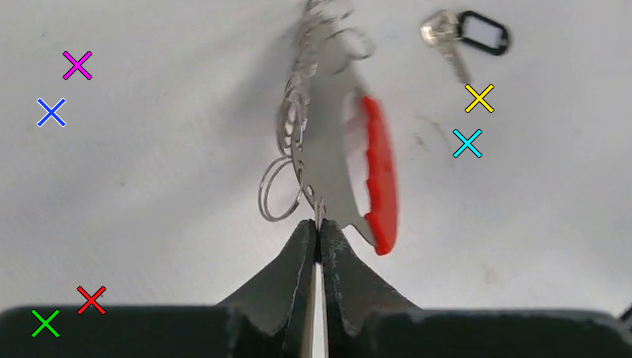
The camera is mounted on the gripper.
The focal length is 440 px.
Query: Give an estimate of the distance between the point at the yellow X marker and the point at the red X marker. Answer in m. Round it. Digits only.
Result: 0.28
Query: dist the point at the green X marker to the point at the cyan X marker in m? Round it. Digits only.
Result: 0.31
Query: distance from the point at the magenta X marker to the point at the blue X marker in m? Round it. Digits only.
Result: 0.03
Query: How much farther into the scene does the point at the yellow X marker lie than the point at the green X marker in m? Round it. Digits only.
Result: 0.28
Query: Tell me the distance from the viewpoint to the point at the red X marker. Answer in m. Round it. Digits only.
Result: 0.25
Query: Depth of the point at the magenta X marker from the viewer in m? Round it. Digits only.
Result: 0.23
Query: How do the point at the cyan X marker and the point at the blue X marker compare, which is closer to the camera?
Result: point at the blue X marker
